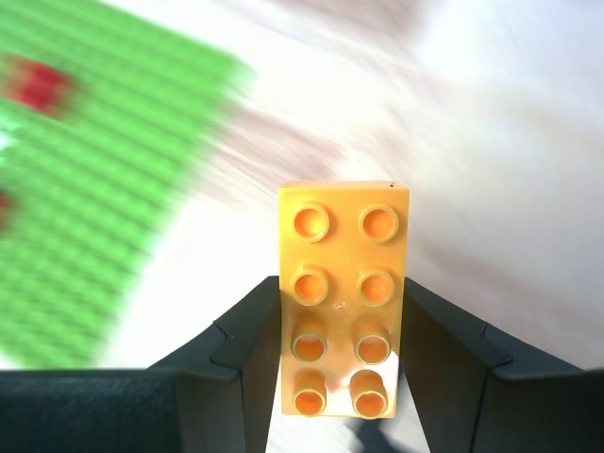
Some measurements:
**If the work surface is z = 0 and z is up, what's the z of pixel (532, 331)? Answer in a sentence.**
Relative to the work surface, the height of pixel (532, 331) is 0.0 cm.

